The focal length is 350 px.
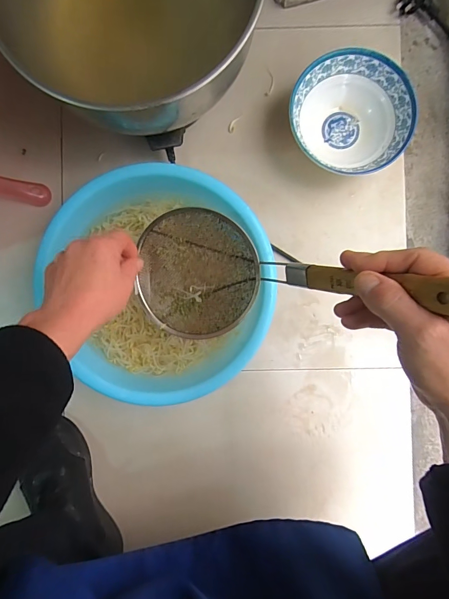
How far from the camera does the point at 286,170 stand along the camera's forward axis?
637mm

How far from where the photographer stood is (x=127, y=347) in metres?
0.556

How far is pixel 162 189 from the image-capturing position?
0.549m

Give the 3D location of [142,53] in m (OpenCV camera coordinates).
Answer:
(-0.115, -0.345, 0.497)

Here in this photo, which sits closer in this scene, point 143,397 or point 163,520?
point 143,397

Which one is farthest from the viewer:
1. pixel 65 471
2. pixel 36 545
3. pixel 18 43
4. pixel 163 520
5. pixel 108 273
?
pixel 163 520

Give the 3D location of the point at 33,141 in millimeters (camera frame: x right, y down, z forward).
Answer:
(-341, -282, 633)

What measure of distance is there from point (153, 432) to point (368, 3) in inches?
34.43

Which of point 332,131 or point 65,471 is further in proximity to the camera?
point 332,131

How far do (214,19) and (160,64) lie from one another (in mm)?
98

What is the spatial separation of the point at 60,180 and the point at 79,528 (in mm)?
558

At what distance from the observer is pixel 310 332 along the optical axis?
624 mm

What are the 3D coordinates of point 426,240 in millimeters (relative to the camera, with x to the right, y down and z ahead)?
(363, -105, 636)

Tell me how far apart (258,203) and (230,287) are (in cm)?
19.5

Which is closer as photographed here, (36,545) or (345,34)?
(36,545)

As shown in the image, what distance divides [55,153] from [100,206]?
0.192 metres

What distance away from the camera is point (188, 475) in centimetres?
63.2

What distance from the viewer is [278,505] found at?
61.3 cm

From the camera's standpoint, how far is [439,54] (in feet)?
2.176

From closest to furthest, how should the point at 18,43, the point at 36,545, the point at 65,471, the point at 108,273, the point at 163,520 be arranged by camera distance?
the point at 108,273
the point at 36,545
the point at 18,43
the point at 65,471
the point at 163,520

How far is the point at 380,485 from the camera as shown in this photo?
23.14 inches

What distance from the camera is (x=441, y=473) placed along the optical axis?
0.885 ft

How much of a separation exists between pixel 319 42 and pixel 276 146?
0.220m
